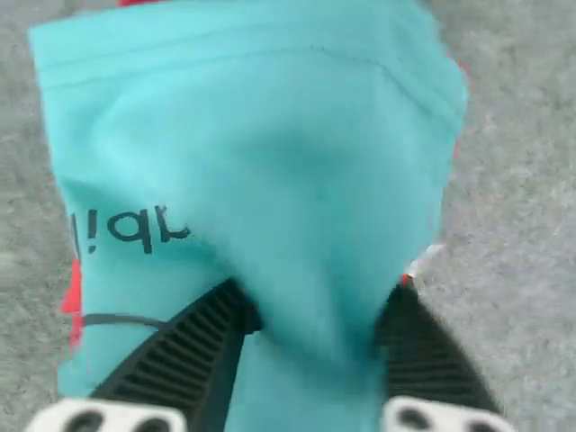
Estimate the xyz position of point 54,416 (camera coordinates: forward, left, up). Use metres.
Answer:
(0.069, 0.041, -0.034)

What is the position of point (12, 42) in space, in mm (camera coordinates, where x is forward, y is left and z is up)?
(199, 140, 86)

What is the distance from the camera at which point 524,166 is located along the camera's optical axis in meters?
0.244

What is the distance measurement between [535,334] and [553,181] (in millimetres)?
97

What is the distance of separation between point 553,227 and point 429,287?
0.284 ft

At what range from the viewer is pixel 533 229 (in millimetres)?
250

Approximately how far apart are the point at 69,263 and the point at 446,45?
23.8 cm

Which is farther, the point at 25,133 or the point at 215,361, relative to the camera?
the point at 25,133

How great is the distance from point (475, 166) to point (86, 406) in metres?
0.230

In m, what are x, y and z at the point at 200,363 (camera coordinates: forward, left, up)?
(0.092, 0.022, -0.033)

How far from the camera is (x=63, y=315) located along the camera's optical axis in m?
0.219

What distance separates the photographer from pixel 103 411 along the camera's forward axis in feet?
0.234

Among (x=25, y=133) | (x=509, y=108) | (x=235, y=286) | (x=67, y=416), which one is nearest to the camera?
(x=67, y=416)

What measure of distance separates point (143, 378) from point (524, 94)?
24.9 centimetres

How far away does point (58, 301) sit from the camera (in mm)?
217

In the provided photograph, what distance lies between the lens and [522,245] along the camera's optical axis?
0.251 m

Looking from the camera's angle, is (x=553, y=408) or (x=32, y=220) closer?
(x=32, y=220)

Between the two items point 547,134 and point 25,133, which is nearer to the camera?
point 25,133

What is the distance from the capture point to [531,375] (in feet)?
0.864

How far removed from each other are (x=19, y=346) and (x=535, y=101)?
322 millimetres

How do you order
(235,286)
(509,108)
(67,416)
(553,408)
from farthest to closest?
(553,408) → (509,108) → (235,286) → (67,416)

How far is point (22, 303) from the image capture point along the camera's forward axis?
21.5 cm

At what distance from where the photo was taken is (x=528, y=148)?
0.799 feet
